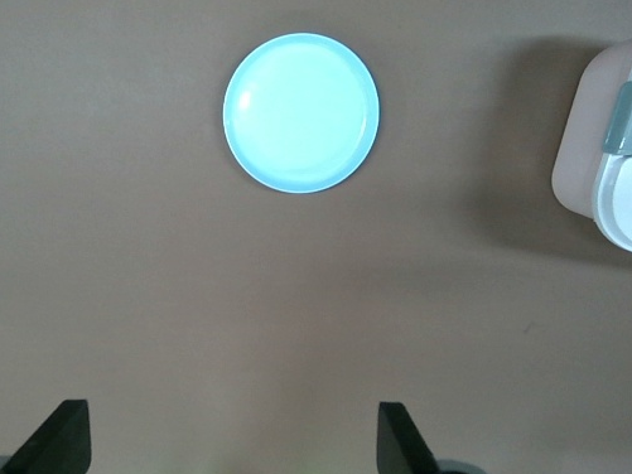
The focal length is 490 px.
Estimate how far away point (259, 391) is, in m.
0.689
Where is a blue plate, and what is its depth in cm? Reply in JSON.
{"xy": [300, 104], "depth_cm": 59.1}
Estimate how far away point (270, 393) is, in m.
0.688
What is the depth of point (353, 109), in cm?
58.9
